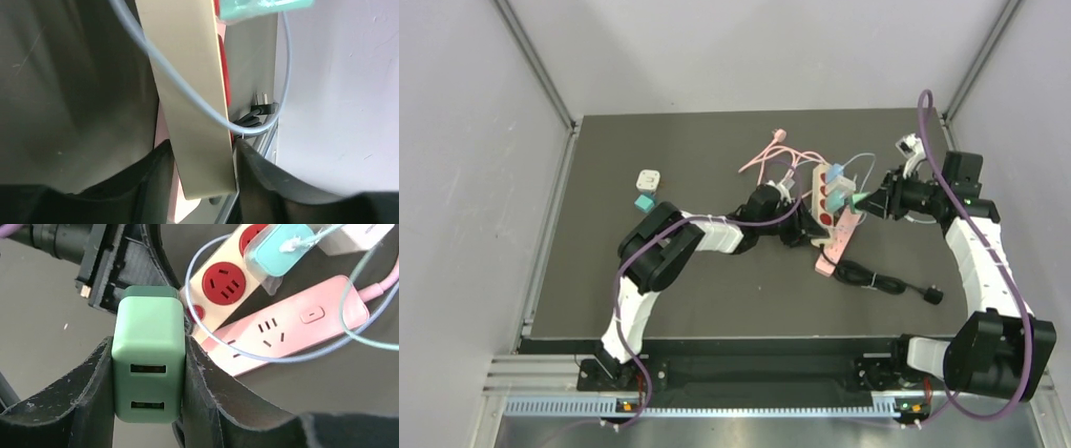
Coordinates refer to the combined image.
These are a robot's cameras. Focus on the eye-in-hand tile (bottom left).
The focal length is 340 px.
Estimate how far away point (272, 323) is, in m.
0.29
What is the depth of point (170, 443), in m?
0.34
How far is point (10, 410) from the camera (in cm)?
7.4
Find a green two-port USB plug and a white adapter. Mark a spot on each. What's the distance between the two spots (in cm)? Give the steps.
Green two-port USB plug: at (148, 357), depth ~ 11.9 cm
White adapter: at (351, 226), depth ~ 23.1 cm
Gap across the image ~ 15.4 cm
Depth gap = 23.1 - 11.9 = 11.2 cm
Straight-line distance = sqrt(gap across the image**2 + depth gap**2) = sqrt(15.4**2 + 11.2**2) = 19.0 cm
